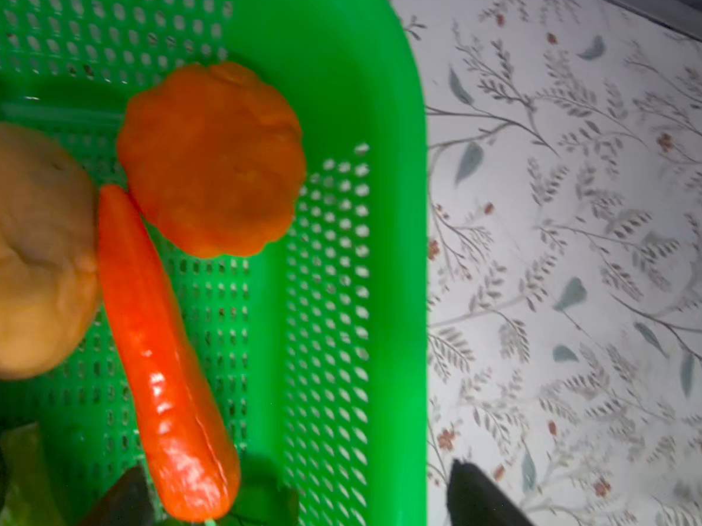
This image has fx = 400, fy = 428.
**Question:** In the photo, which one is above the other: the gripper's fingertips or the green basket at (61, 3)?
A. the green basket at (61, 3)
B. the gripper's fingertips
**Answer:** A

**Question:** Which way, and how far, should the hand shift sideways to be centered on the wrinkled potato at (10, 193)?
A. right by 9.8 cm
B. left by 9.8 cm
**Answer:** B

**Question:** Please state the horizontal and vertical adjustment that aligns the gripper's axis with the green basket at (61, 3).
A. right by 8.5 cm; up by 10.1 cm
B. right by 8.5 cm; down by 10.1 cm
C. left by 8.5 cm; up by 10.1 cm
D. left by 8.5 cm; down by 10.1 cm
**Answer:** C

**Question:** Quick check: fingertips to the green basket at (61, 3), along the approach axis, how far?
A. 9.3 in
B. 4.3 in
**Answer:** B

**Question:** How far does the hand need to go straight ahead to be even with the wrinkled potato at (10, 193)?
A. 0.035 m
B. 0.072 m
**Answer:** B

